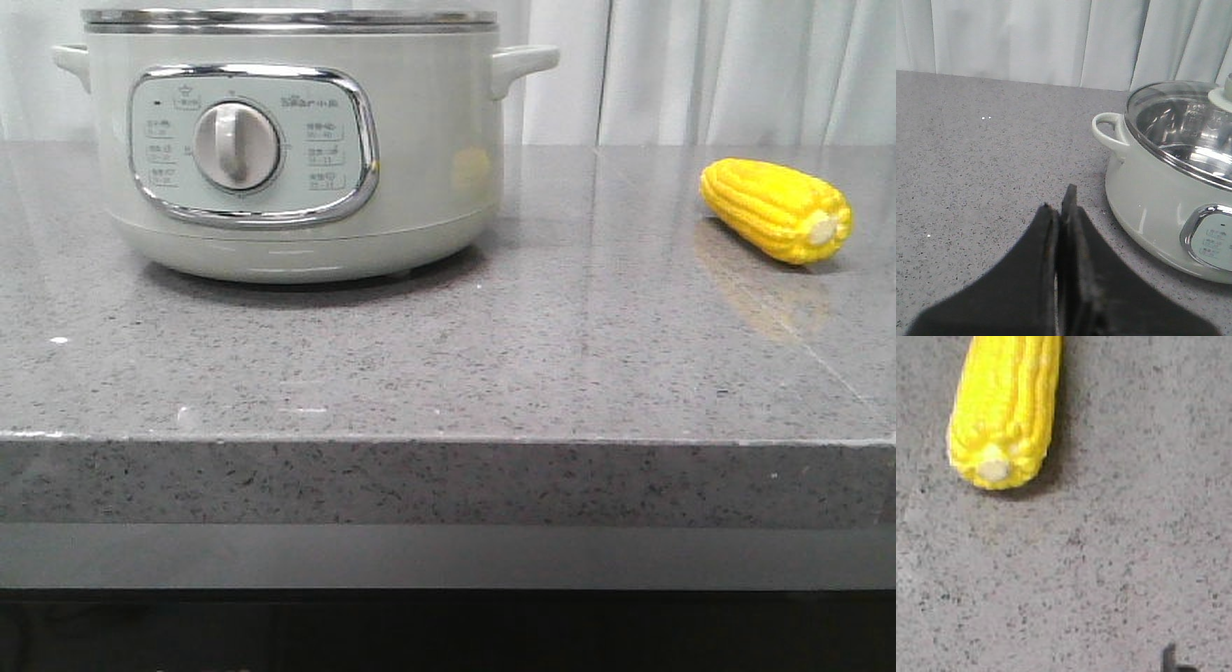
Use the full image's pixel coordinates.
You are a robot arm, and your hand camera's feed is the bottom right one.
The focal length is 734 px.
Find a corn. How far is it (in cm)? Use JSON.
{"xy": [1007, 374], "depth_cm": 35.2}
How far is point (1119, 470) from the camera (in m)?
0.381
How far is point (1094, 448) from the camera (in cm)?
39.1
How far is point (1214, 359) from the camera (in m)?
0.437
